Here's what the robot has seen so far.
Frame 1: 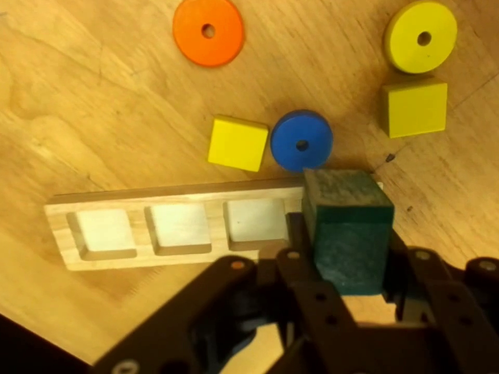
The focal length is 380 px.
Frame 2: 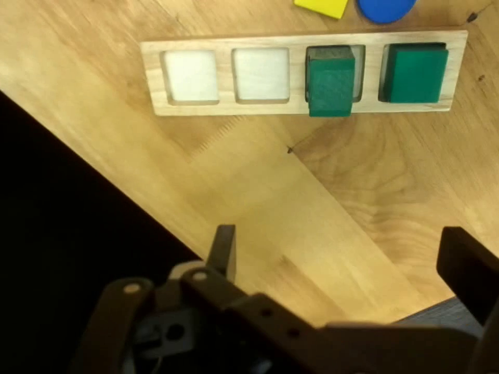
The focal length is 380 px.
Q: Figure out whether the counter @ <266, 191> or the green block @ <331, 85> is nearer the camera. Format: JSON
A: {"result": "green block"}
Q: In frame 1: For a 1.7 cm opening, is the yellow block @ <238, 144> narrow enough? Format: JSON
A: {"result": false}
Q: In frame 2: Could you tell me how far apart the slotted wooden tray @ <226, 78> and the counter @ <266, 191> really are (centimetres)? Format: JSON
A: {"result_cm": 10.7}
